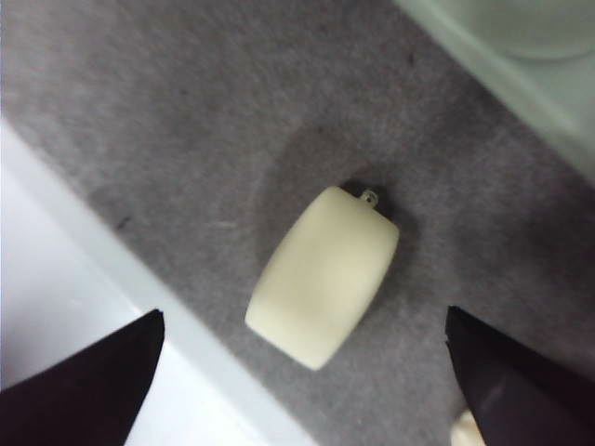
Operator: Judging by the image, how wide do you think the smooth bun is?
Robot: 0.039 m
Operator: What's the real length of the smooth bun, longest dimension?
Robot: 0.069 m
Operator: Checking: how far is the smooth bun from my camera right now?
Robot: 0.144 m
